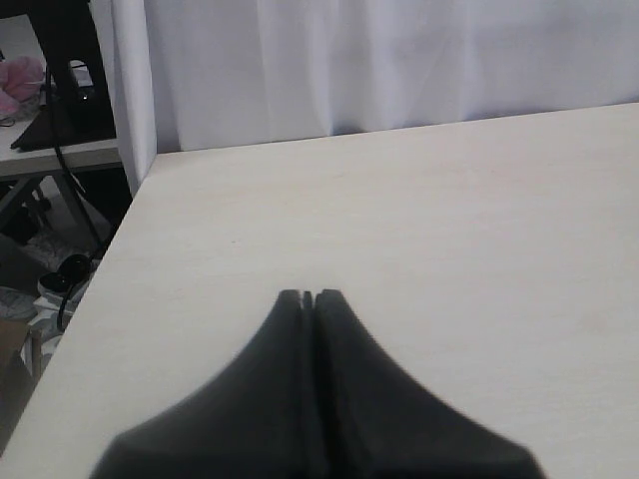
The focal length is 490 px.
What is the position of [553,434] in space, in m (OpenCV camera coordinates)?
(0.141, 0.130, 0.297)

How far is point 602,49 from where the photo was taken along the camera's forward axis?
0.654 meters

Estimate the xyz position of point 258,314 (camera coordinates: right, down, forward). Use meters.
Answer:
(-0.049, 0.081, 0.406)

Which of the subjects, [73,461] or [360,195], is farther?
[360,195]

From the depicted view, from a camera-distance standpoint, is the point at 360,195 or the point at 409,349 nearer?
the point at 409,349

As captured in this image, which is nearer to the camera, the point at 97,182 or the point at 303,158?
the point at 303,158

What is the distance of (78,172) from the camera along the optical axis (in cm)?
75.2

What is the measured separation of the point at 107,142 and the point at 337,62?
1.221 feet

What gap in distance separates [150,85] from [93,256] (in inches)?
33.11

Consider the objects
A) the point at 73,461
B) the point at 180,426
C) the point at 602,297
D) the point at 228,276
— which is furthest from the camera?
the point at 228,276

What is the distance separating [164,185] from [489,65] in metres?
0.451

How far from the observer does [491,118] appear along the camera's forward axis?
27.51 inches

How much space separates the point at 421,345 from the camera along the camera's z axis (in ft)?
1.192

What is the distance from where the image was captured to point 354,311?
0.397 metres

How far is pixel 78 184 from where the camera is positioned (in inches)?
32.78

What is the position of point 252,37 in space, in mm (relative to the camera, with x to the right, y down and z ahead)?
(-79, -217, 597)

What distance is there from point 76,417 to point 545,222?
428mm

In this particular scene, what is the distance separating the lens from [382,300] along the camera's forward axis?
406 mm

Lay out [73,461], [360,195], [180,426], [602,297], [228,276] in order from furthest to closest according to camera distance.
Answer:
[360,195] → [228,276] → [602,297] → [73,461] → [180,426]

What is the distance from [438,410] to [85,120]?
0.846 meters

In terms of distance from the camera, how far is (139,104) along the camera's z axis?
0.608 m

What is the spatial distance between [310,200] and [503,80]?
1.092 feet

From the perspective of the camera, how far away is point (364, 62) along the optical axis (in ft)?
2.061
